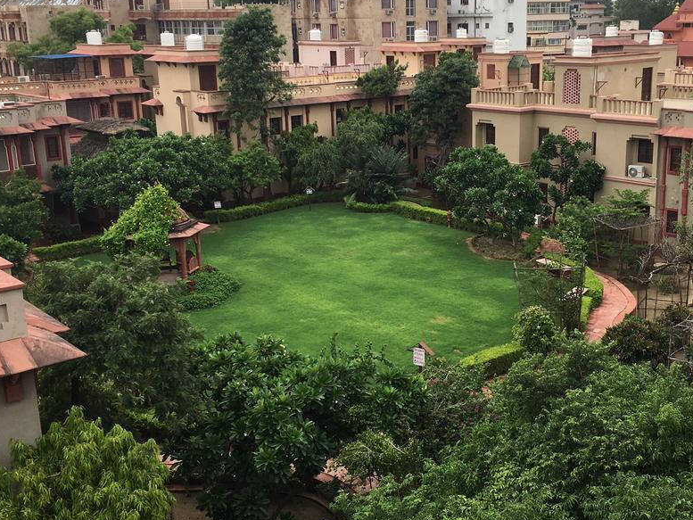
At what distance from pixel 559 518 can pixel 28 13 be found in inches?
2360

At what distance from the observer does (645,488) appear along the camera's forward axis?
1153 cm

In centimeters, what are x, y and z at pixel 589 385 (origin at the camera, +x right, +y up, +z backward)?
(382, -198, -1379)

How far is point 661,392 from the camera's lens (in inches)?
513

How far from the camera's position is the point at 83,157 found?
3748cm

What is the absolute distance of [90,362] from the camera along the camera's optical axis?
1496 cm

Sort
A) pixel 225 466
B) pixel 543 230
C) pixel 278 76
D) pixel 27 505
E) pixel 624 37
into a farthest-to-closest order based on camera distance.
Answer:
pixel 624 37
pixel 278 76
pixel 543 230
pixel 225 466
pixel 27 505

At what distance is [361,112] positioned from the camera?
4291 centimetres

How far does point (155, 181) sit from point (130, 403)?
1958cm

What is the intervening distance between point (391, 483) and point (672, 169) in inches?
881

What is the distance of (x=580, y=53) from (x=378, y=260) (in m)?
12.8

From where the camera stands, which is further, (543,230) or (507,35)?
(507,35)

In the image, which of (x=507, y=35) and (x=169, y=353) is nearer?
(x=169, y=353)

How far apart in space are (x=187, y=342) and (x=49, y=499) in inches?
201

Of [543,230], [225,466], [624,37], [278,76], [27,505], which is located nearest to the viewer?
[27,505]

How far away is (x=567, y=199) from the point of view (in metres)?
35.0

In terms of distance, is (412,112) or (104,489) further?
(412,112)

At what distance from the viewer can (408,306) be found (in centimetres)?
2771

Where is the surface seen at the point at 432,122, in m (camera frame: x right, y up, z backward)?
(4.10, 6.57, -42.50)

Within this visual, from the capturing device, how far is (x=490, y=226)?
109 feet

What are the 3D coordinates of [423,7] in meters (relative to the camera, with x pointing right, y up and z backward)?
(5.98, 19.63, -69.19)

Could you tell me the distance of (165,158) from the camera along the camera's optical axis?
117 feet

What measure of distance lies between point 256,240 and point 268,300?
25.0 ft
